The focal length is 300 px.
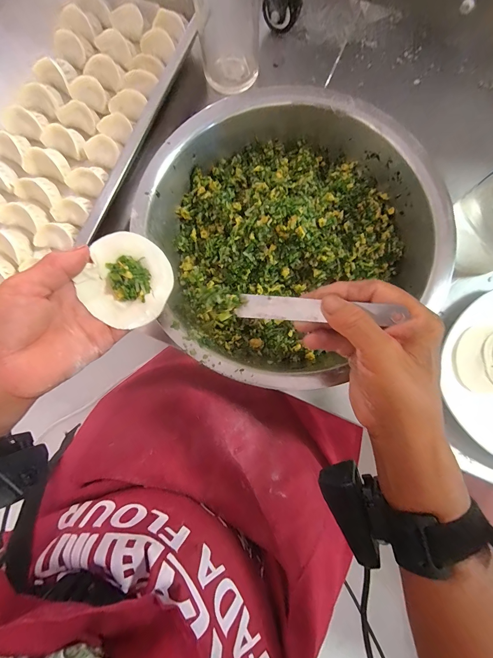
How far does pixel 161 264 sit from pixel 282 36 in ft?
1.296

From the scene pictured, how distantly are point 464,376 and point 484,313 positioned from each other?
73mm

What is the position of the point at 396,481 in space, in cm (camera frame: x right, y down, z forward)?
(9.4, 9.6, 18.6)

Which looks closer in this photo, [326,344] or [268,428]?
[326,344]

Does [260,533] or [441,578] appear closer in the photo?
[441,578]

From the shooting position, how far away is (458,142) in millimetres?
360

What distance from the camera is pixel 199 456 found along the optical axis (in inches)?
12.75

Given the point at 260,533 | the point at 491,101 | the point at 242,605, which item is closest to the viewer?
the point at 242,605

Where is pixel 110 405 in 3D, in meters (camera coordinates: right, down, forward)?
(-0.185, 0.104, 0.402)

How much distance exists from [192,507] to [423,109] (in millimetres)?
538

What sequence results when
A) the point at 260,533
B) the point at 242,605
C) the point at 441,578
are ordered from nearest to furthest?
the point at 441,578, the point at 242,605, the point at 260,533

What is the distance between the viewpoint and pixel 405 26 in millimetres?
390

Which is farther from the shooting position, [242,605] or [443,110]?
[443,110]

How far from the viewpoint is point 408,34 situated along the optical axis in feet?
1.276

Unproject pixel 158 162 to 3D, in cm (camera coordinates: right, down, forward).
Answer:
(-8.6, -16.2, 28.8)

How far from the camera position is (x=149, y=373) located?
0.424 meters

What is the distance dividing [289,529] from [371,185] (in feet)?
1.304

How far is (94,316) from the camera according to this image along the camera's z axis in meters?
0.229

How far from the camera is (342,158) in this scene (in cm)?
32.1

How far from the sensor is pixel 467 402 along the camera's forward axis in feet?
0.997

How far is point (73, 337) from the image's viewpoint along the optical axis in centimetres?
21.2

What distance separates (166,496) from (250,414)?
151 millimetres

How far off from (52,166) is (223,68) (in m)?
0.255
